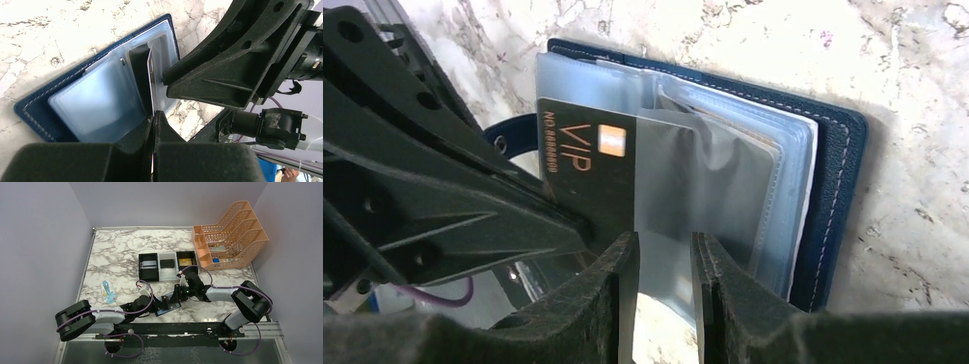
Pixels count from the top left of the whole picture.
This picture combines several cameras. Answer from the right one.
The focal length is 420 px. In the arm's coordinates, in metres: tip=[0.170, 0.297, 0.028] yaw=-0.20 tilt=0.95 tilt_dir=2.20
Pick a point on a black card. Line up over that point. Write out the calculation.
Black card: at (583, 162)
Spot straight below the gripper: (683, 233)
Gap right in the picture ≈ -0.027 m
Gap up in the picture ≈ 0.027 m
Picture right, in the arm's axes = (cos(yaw), sin(yaw)) = (cos(-0.20), sin(-0.20)) = (0.980, -0.199)
Picture up, in the arm's axes = (-sin(yaw), cos(yaw)) = (0.199, 0.980)
Move = gap right × picture right + gap up × picture up = -0.027 × (0.980, -0.199) + 0.027 × (0.199, 0.980) = (-0.021, 0.032) m
New position = tip + move = (0.170, 0.297) + (-0.021, 0.032) = (0.149, 0.329) m
Length of the move = √((-0.021)² + 0.032²) = 0.038 m
Lined up already (within 0.02 m)? 0.038 ≥ 0.02, so no
